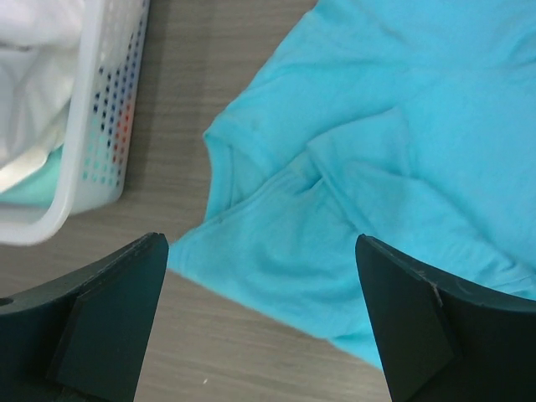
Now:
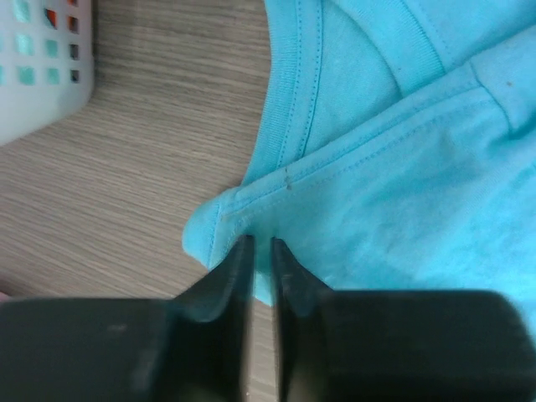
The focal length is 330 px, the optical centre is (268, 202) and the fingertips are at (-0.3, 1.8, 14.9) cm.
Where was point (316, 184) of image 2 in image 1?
[235, 222]
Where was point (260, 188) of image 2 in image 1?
[207, 225]
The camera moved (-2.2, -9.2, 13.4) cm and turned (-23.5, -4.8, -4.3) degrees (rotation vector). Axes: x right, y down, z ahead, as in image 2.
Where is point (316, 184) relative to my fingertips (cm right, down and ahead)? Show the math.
Same point in image 1: (235, 222)
Lens distortion: small
With the camera's turn undone = (235, 222) rotated by (23.5, 4.8, 4.3) degrees = (266, 80)
Parallax in y = 80 - 184 = -104 px
Pixels from centre = 80 - 202 = -122 px
Depth = (focal length × move down - pixels from centre × move ahead) / parallax = (330 × (-9.2) - (-122) × 13.4) / (-104) = (-3036 - (-1634.8)) / (-104) = -1401.2 / (-104) = 13.5 cm
Right of the camera = (x - centre x) × depth / focal length = (316 - 268) × 13.5 / 330 = 2.0 cm
Down from the camera = (y - centre y) × depth / focal length = (184 - 202) × 13.5 / 330 = -0.7 cm
From the fingertips = (right, down, depth) - fingertips = (2.0, -0.7, 13.5) - (-0.3, 1.8, 14.9) = (2.3, -2.5, -1.4) cm
Would the fingertips close on that exact spot? no
